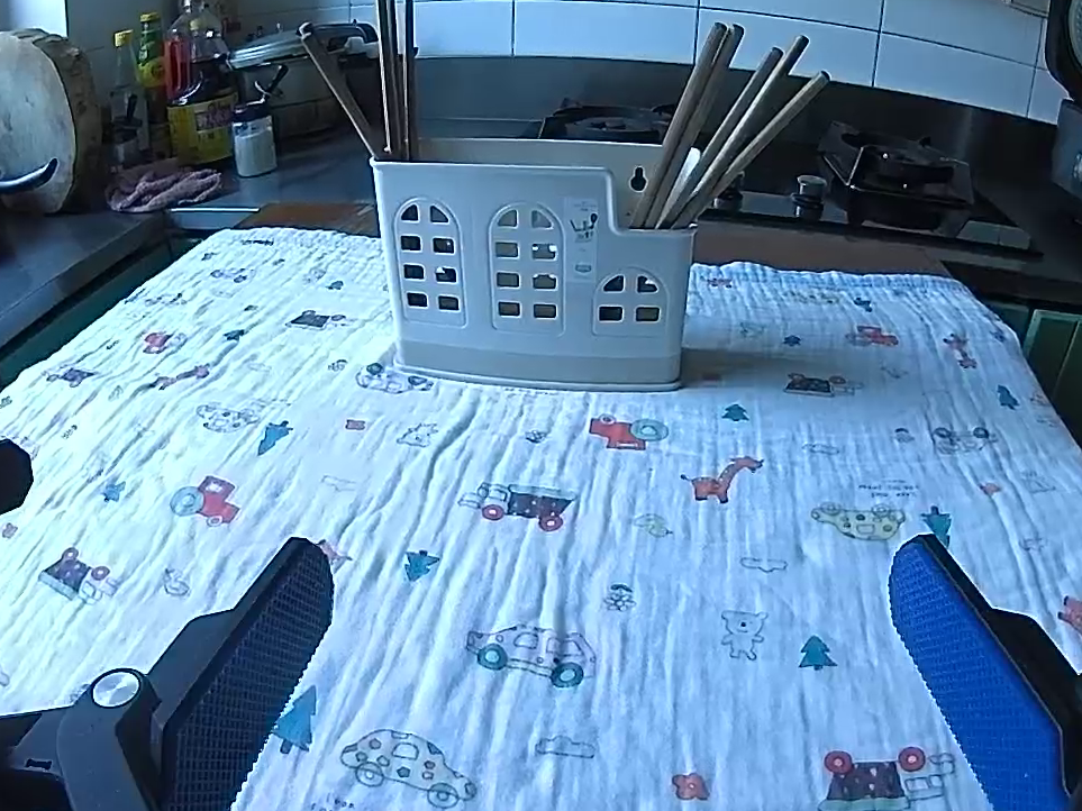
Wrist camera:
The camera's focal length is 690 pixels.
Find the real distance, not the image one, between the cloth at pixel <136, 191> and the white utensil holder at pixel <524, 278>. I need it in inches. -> It's about 28.8 in.
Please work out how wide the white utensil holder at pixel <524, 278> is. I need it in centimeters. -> About 18.7 cm across.
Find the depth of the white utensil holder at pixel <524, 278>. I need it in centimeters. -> Approximately 40.6 cm.
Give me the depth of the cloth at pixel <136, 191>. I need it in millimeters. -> 782 mm.
